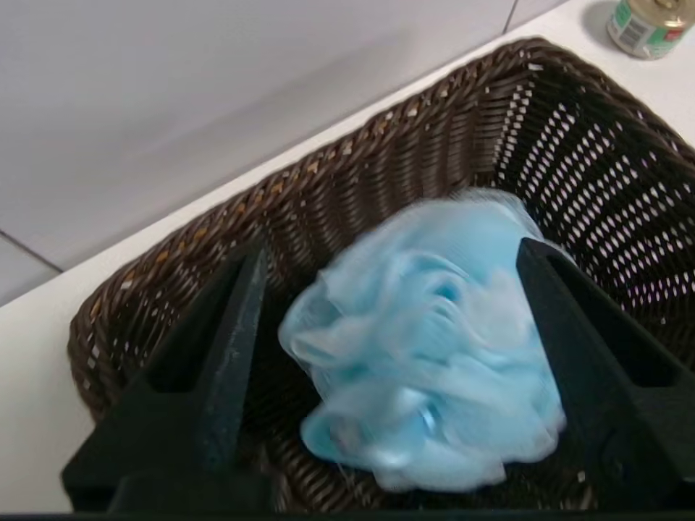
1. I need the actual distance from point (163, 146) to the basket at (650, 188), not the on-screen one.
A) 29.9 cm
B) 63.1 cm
A) 29.9 cm
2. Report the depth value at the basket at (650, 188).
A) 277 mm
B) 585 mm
A) 277 mm
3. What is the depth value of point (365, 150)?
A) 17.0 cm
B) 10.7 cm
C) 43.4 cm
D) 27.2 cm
D) 27.2 cm
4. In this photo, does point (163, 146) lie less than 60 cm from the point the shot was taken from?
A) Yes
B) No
A) Yes
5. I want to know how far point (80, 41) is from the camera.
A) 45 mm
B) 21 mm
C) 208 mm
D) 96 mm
C) 208 mm
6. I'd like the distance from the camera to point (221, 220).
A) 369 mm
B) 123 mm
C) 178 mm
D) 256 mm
D) 256 mm
